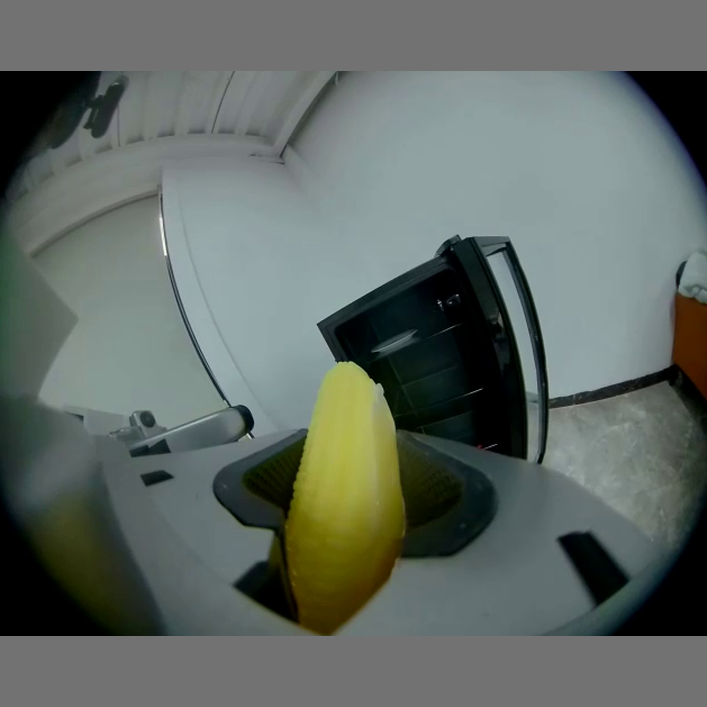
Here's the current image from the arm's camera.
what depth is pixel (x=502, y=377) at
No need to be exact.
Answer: about 30 cm
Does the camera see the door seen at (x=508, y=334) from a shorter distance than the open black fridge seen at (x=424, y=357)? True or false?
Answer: true
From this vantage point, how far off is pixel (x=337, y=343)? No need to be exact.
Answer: about 44 cm
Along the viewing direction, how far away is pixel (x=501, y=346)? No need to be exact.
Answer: about 28 cm
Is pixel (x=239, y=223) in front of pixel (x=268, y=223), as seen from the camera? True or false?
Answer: true
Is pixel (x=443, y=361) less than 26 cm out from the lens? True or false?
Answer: false
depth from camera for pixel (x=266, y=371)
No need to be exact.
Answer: about 70 cm
